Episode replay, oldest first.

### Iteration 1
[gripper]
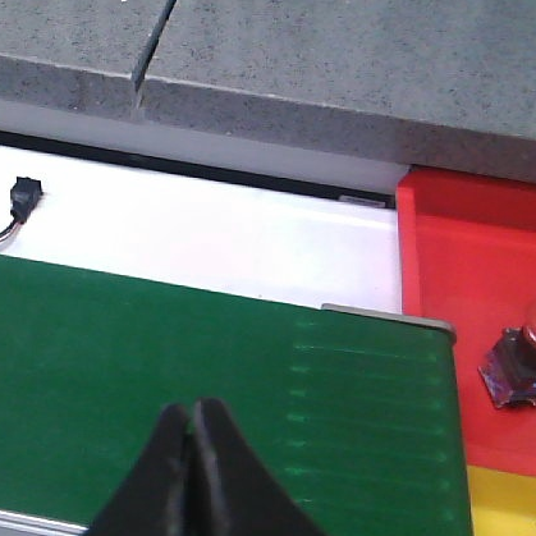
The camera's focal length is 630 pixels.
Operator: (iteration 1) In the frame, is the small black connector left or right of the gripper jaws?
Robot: left

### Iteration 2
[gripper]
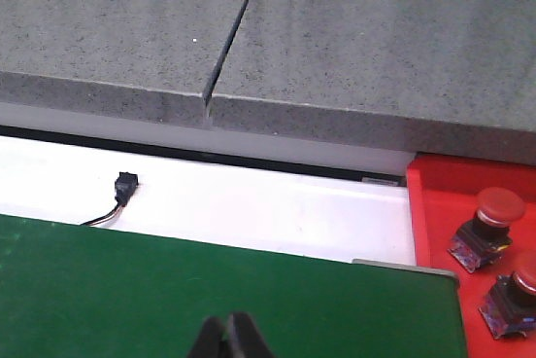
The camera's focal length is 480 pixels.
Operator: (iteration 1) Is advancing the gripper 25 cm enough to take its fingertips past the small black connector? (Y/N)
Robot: N

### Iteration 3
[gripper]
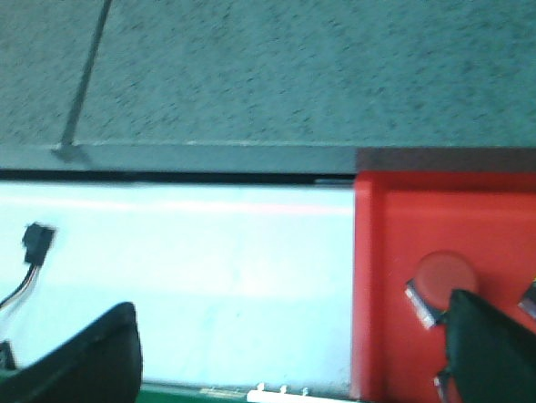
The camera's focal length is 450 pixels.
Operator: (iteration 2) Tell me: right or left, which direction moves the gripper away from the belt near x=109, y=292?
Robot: right
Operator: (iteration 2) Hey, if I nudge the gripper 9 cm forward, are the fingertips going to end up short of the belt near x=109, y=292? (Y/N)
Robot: Y
